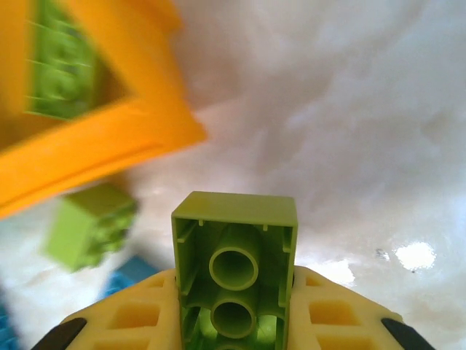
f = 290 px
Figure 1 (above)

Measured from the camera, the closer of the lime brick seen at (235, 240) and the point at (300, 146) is the lime brick seen at (235, 240).
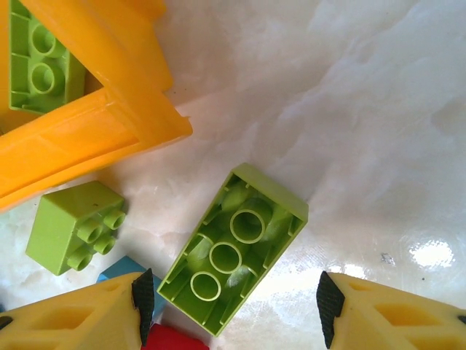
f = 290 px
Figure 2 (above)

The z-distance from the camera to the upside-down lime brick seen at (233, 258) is 11.0 centimeters.
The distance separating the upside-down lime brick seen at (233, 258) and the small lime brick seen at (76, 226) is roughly 6.5 centimeters.
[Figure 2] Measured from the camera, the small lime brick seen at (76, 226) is 11.6 centimeters away.
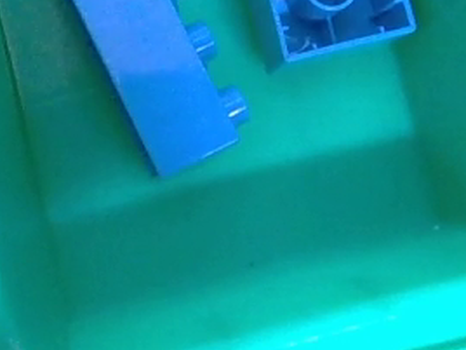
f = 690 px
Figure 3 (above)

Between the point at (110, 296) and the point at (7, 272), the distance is 7.1 centimeters.
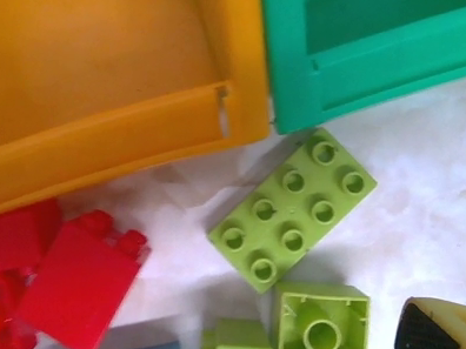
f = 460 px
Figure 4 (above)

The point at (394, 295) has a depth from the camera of 19.8 centimeters.
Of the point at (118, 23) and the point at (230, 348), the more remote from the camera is the point at (118, 23).
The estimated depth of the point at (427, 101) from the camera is 19.8 centimeters.
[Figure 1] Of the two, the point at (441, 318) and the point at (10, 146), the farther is the point at (10, 146).
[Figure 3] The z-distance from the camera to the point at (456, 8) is 15.5 centimeters.
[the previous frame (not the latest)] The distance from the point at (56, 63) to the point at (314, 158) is 7.1 centimeters.
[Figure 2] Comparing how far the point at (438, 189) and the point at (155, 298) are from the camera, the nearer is the point at (438, 189).
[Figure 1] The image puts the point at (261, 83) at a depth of 12.6 centimeters.
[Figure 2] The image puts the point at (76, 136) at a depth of 9.6 centimeters.
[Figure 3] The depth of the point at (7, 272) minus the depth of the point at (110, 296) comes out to -6.9 centimeters.
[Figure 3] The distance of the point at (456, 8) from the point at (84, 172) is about 9.5 centimeters.
